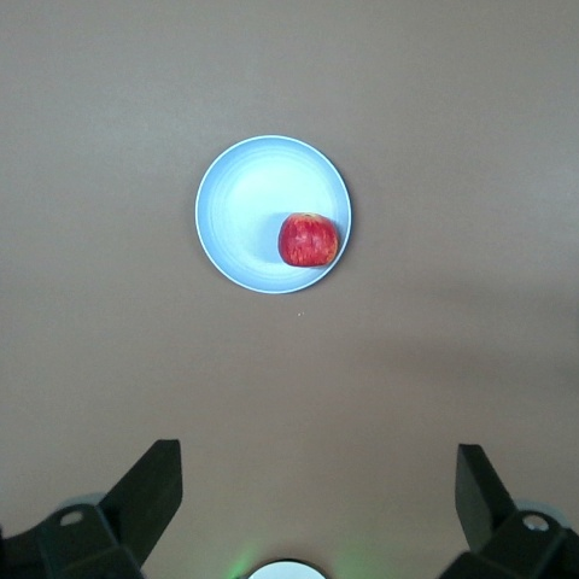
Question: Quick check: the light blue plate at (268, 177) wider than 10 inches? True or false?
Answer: False.

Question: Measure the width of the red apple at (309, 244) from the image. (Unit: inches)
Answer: 2.8 inches.

